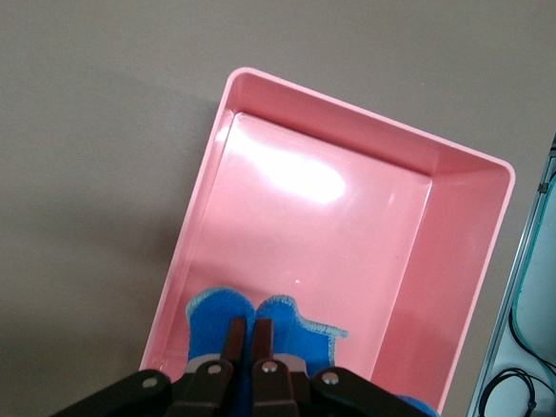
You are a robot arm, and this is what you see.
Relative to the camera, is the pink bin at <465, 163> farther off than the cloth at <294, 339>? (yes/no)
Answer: Yes.
